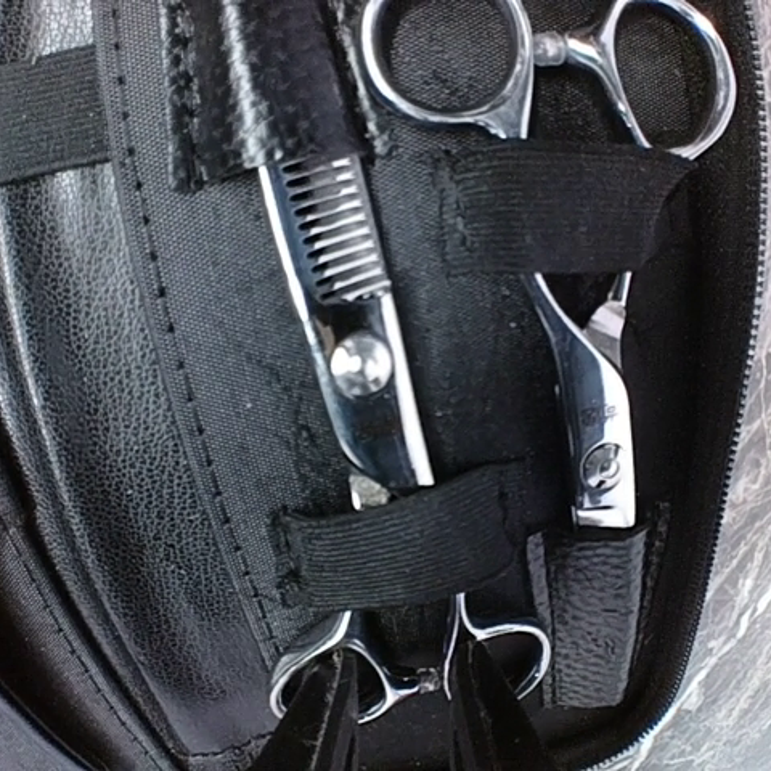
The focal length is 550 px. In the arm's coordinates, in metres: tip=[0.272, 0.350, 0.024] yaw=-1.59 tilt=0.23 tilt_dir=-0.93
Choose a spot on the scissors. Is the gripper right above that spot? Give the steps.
Scissors: at (595, 394)
Spot straight below the gripper: (405, 666)
Error right in the picture ≈ 0.029 m
Error up in the picture ≈ 0.053 m
Picture right, in the arm's axes = (cos(yaw), sin(yaw)) = (cos(-1.59), sin(-1.59)) = (-0.019, -1.000)
Picture up, in the arm's axes = (-sin(yaw), cos(yaw)) = (1.000, -0.019)
Move = error right × picture right + error up × picture up = 0.029 × (-0.019, -1.000) + 0.053 × (1.000, -0.019) = (0.052, -0.030) m
Target = tip + move = (0.272, 0.350) + (0.052, -0.030) = (0.324, 0.320) m
Length of the move = √(0.052² + (-0.030)²) = 0.060 m
Lined up (within 0.02 m)? 0.060 ≥ 0.02, so no
